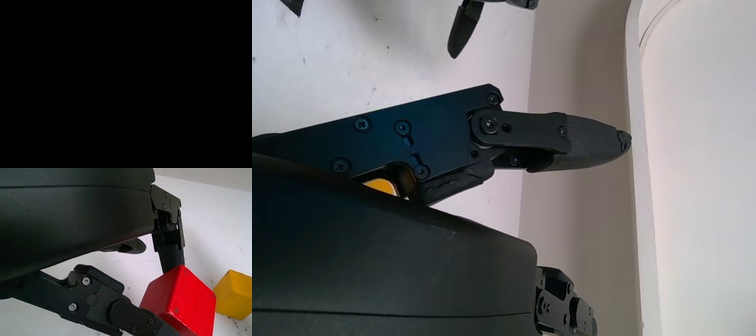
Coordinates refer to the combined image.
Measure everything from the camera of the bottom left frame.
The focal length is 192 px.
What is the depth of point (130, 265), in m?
0.28
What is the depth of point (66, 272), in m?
0.25
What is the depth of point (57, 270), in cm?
24.6
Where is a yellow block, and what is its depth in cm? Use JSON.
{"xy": [238, 294], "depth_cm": 23.4}
